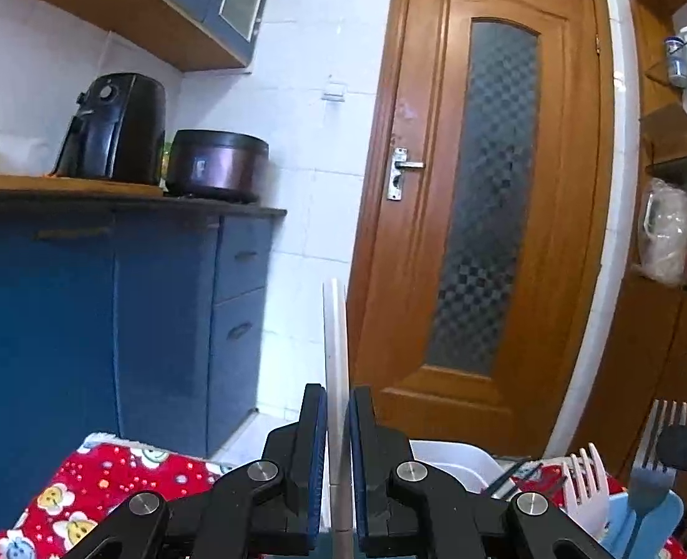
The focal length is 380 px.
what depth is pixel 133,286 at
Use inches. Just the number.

24.9

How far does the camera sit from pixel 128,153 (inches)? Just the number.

28.9

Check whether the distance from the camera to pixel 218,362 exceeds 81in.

no

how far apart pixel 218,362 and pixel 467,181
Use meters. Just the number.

0.964

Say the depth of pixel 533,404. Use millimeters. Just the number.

1238

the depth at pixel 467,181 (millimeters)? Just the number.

1203

